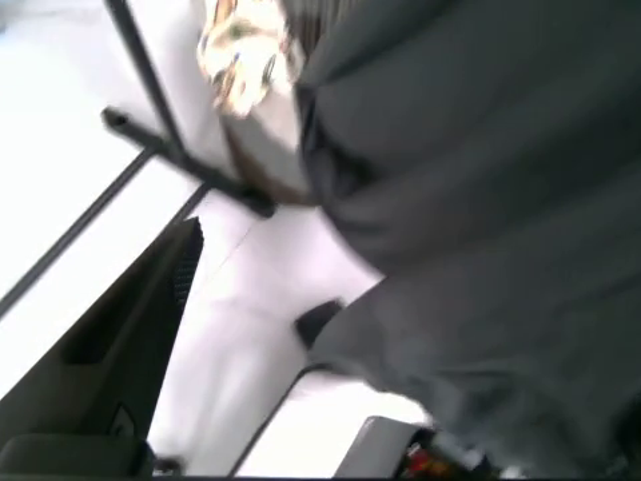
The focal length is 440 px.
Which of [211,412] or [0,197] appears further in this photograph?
[0,197]

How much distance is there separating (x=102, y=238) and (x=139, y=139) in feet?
0.70

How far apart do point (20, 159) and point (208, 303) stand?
498 mm

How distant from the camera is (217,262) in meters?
0.82

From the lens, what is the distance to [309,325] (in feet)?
2.48

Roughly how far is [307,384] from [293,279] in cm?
32.4

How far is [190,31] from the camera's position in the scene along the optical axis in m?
1.04

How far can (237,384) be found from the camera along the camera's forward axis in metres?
0.74

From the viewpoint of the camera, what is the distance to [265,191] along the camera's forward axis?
0.81m

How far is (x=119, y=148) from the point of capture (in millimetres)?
905

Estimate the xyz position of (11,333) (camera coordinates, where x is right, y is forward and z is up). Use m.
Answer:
(-0.525, 0.747, -0.158)

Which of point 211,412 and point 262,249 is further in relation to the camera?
point 262,249

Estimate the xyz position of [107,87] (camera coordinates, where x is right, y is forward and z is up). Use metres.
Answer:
(-0.467, 0.964, 0.336)

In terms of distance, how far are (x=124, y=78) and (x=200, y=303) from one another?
55.9 centimetres

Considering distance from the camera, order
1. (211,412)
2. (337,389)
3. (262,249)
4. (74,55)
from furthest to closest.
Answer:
1. (74,55)
2. (262,249)
3. (211,412)
4. (337,389)

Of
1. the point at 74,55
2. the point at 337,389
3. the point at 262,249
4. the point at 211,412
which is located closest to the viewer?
the point at 337,389

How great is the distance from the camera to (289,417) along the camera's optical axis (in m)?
0.48

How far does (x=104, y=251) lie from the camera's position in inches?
32.00

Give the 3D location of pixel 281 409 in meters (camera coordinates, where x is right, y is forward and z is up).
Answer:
(-0.044, 0.489, -0.191)

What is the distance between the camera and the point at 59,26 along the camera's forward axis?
101.7cm

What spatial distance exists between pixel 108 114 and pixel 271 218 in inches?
15.83

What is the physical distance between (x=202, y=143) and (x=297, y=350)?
0.47 metres
